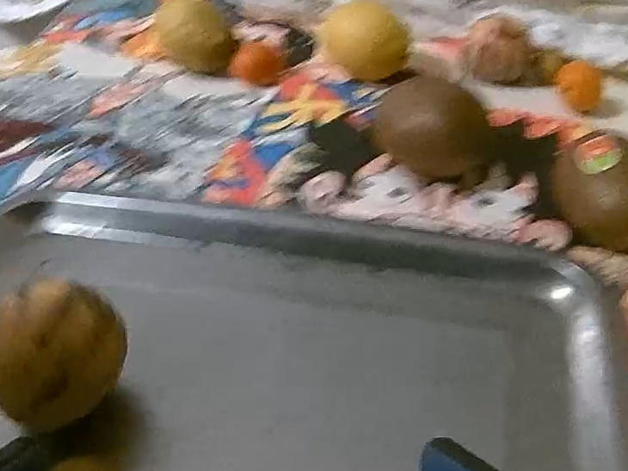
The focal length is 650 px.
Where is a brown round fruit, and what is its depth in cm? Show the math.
Position in the image: (52, 352)
Edge pixels: (15, 292), (88, 412)
Span in pixels = √((88 - 15)² + (412 - 292)²) = 140 px
Physical span ≈ 4.9 cm
Depth = focal length · physical span / span in pixels = 650 · 4.9 / 140 = 22.8 cm
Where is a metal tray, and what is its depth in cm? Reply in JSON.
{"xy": [301, 352], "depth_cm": 25.1}
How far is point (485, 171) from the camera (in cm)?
32.7
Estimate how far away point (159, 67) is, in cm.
46.3
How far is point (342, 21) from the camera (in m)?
0.40
